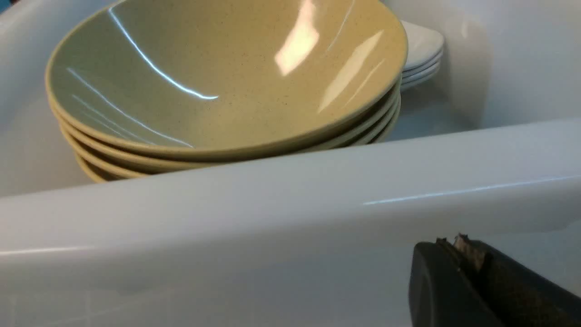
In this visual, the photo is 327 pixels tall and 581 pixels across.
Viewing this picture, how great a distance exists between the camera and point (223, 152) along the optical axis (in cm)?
19.1

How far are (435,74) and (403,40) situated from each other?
167mm

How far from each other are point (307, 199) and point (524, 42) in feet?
0.902

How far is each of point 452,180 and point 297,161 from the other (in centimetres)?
4.7

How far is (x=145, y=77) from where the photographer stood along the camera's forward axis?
30.8 centimetres

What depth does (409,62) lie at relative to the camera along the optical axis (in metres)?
0.381

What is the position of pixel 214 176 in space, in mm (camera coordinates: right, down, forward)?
(-25, 2, 129)

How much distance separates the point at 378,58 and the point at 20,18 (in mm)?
257

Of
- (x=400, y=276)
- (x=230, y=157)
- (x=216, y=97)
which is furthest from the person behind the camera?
(x=216, y=97)

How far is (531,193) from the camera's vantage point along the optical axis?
0.119 meters

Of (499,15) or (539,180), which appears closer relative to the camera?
(539,180)

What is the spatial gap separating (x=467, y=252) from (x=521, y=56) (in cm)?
26.5

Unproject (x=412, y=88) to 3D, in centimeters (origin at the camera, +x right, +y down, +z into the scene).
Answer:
(12.8, -8.5, 43.7)

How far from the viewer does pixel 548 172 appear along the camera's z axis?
12.2cm

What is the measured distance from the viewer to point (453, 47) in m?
0.411

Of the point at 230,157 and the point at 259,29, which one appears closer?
the point at 230,157

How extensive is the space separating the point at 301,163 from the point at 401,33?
16.2 centimetres

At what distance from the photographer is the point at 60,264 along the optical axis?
0.117 meters

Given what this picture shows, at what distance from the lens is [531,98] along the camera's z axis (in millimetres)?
305

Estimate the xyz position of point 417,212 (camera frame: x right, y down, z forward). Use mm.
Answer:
(35, 12, 116)

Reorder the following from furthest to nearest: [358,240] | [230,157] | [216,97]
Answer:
1. [216,97]
2. [230,157]
3. [358,240]

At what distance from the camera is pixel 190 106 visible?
324 millimetres

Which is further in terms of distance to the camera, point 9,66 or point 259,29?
point 259,29
